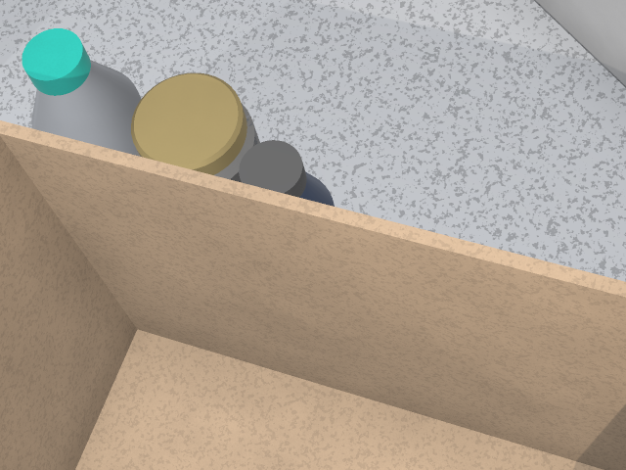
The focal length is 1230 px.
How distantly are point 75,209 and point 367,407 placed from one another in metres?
0.201

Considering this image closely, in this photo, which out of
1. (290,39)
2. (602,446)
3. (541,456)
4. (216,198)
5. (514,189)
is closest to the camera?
(216,198)

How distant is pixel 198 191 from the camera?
1.616 ft

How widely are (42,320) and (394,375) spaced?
0.175 metres

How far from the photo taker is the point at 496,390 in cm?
58.0

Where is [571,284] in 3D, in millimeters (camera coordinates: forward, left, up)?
(447, -94, -18)

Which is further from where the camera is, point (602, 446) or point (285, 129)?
point (285, 129)

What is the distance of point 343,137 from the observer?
2.445 feet

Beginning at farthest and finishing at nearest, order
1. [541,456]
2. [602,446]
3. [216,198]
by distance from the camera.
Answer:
[541,456] → [602,446] → [216,198]

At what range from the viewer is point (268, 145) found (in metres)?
0.575

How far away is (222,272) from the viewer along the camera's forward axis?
568 mm

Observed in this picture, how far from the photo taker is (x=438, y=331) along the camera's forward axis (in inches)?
21.16

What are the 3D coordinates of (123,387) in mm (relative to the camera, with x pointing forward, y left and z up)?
(689, 106, -85)

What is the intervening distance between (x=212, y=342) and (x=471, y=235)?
16.0 centimetres

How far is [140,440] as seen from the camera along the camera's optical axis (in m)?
0.674

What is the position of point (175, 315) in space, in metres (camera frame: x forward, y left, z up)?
(0.654, 0.073, -0.043)

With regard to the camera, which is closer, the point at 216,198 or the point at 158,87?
the point at 216,198

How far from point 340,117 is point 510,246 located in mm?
135

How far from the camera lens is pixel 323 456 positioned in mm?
655

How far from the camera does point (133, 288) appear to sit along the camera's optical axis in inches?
25.09

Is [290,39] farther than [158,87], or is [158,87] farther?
[290,39]

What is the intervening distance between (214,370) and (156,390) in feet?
0.111

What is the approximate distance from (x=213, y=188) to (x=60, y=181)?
0.289 feet
